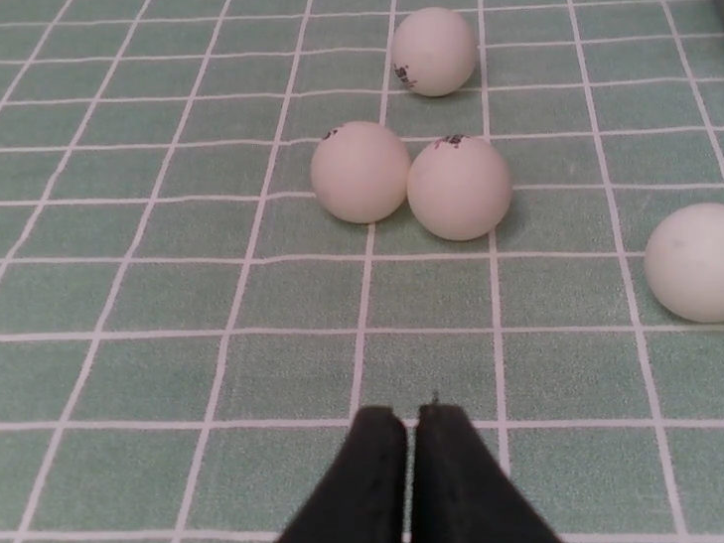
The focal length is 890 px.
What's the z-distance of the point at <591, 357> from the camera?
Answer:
288 mm.
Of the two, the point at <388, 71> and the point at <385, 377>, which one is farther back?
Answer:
The point at <388, 71>.
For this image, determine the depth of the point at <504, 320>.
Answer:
303 mm.
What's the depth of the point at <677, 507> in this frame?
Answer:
249 mm.
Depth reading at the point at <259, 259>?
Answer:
335 mm.
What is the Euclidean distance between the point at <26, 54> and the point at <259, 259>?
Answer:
200 mm.
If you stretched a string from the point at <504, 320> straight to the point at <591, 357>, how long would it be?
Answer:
32 mm.
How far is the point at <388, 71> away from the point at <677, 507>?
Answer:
241 mm.
